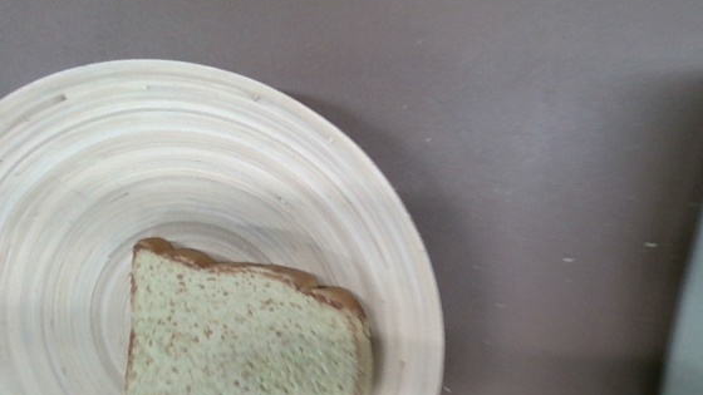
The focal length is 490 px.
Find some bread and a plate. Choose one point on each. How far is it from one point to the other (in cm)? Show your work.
Bread: pixel (239, 350), depth ≈ 27.7 cm
Plate: pixel (363, 287), depth ≈ 27.3 cm
Difference across the image ≈ 8.0 cm
Depth difference = 27.7 - 27.3 = 0.4 cm
Straight-line distance = sqrt(difference across the image^2 + depth difference^2) = sqrt(8.0^2 + 0.4^2) = 8.0 cm
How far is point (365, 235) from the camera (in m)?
0.262
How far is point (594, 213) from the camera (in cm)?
28.4
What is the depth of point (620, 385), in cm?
30.0
